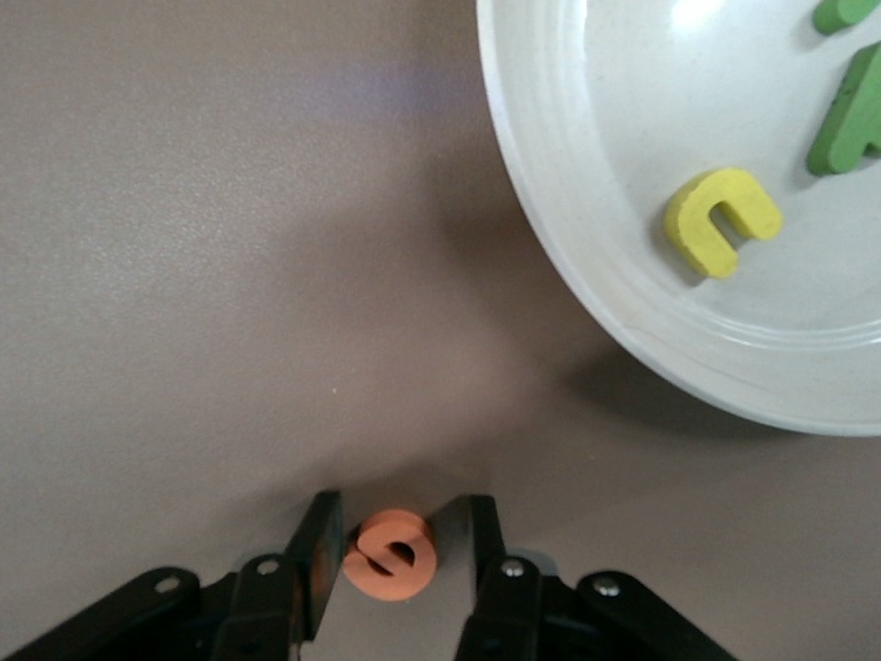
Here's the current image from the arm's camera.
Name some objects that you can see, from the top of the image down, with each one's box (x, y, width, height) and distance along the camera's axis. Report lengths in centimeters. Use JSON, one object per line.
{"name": "white plate", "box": [479, 0, 402, 435], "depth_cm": 13.1}
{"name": "green letter", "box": [808, 43, 73, 133], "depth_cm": 13.1}
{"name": "yellow letter", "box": [665, 168, 118, 110], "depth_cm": 13.3}
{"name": "orange letter", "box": [343, 510, 95, 92], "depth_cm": 14.7}

